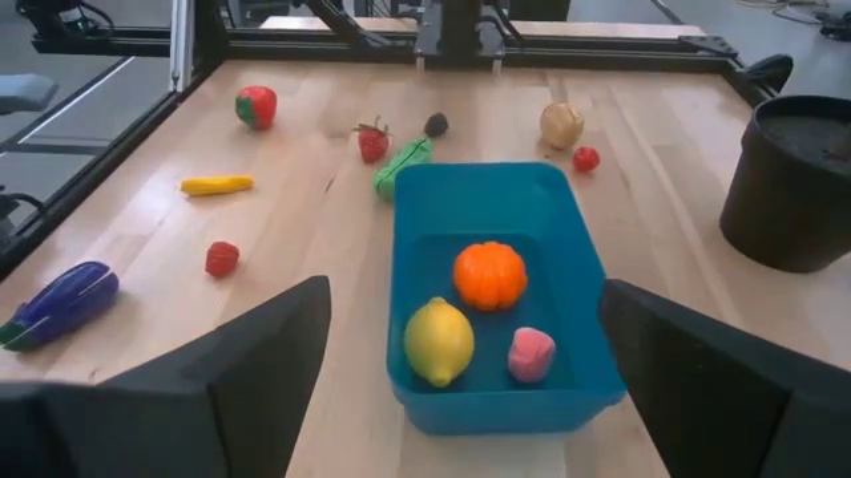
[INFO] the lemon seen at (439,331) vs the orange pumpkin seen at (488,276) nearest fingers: The lemon.
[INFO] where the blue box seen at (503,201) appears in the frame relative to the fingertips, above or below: Above.
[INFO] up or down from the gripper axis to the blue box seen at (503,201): Down.
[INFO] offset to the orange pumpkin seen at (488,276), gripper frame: 34 mm right, 73 mm down and 173 mm forward.
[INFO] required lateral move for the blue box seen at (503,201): Right.
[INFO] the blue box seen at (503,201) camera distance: 354 mm.
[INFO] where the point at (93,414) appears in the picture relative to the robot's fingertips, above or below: Below.
